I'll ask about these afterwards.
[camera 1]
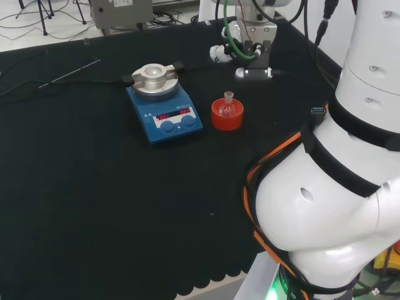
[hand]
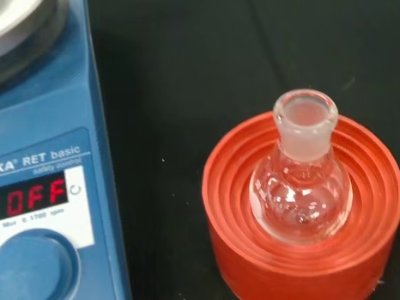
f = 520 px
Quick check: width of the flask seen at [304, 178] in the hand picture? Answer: 4.0 centimetres.
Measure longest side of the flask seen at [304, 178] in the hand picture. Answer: 7.1 centimetres.
